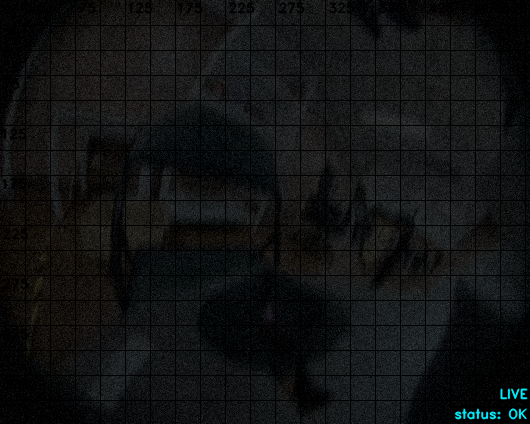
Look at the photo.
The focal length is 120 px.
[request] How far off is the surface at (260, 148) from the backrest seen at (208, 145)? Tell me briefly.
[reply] approx 167 mm
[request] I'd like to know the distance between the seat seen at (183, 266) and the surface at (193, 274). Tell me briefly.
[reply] Estimated: 32 mm.
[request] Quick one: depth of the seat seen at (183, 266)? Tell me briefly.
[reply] It's roughly 255 mm from the lens.
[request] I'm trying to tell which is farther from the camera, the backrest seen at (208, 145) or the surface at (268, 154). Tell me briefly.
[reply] The surface at (268, 154) is farther.
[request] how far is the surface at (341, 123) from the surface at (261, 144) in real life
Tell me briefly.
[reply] The distance is about 3349 mm.
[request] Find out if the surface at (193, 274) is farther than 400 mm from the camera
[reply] No
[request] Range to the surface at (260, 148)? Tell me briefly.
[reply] Estimated at 377 mm.
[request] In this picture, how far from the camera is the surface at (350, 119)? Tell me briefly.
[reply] 2101 mm from the camera.
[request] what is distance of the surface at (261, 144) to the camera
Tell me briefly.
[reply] About 381 mm from the camera.
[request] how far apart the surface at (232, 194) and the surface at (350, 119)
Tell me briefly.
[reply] Around 2984 mm.
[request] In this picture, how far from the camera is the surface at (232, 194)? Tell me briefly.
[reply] Roughly 1753 mm from the viewpoint.
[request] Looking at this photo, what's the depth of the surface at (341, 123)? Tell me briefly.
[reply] Roughly 2429 mm from the viewpoint.
